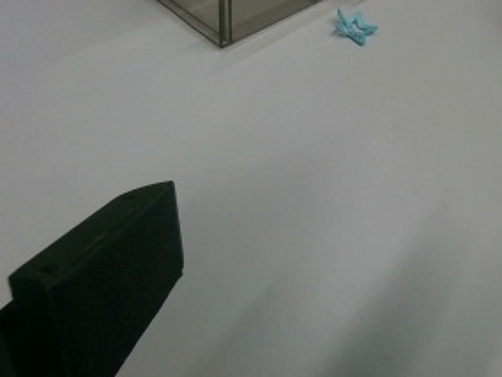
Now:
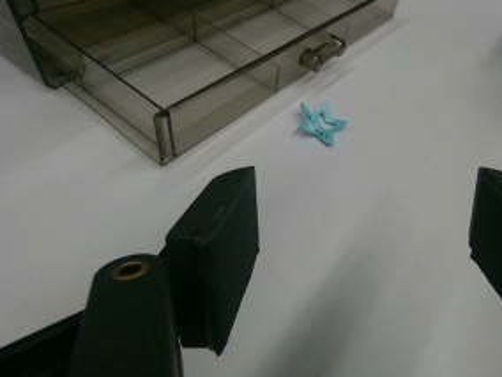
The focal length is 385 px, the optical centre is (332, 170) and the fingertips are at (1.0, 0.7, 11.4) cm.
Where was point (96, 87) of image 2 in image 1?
out of view
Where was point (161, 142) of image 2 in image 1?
[222, 24]
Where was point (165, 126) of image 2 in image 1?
[226, 8]
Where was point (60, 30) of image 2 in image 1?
out of view
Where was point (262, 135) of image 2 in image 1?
[304, 33]
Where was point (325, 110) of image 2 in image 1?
[359, 18]
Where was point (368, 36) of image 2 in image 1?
out of view
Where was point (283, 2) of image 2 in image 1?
out of view
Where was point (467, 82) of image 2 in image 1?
[489, 8]
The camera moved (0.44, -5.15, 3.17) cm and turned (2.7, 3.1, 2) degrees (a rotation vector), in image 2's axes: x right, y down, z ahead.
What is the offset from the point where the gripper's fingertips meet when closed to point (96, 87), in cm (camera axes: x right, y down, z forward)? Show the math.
Match in image 1: out of view, so can't triangulate
Depth by eye ~ 18.0 cm
Right of the camera ~ -11.2 cm
Down from the camera ~ -3.9 cm
From the fingertips = (right, down, depth) - fingertips = (-11.2, -3.9, 18.0) - (1.0, 0.7, 11.4) = (-12.2, -4.6, 6.6) cm
Between the fingers? no
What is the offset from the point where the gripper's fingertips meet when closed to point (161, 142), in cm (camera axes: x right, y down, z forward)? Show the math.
Match in image 1: (222, 24)
Lens distortion: small
With the camera's turn undone = (222, 24) rotated by (-2.7, -3.1, -2) degrees = (196, 46)
Shift in y = 46 - 142 = -96 px
Pixels from centre = 46 - 170 = -124 px
Depth = (focal length * move down - pixels from centre * move ahead) / shift = (385 * (-5.15) - (-124) * 3.17) / (-96) = (-1982.75 - (-393.08)) / (-96) = -1589.67 / (-96) = 16.6 cm
Right of the camera = (x - centre x) * depth / focal length = (161 - 332) * 16.6 / 385 = -7.4 cm
Down from the camera = (y - centre y) * depth / focal length = (142 - 170) * 16.6 / 385 = -1.2 cm
From the fingertips = (right, down, depth) - fingertips = (-7.4, -1.2, 16.6) - (1.0, 0.7, 11.4) = (-8.4, -1.9, 5.2) cm
Between the fingers? no
